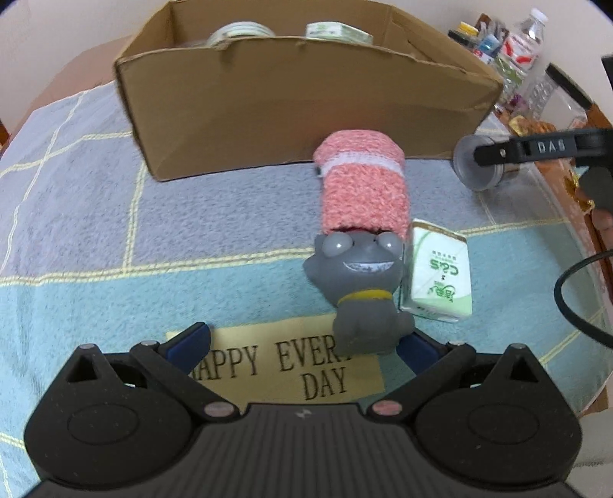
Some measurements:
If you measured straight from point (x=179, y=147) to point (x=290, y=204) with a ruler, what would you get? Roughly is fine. They're about 88 millimetres apart.
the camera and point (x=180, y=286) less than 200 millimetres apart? yes
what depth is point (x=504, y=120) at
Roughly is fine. Maybe 349 millimetres.
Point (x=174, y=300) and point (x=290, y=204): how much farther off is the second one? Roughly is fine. That's about 42 millimetres.
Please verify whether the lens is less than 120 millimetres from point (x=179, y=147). no
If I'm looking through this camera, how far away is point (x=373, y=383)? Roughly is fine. Point (x=373, y=383) sits about 146 millimetres away.
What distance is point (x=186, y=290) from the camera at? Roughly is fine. It's roughly 159 millimetres from the lens.
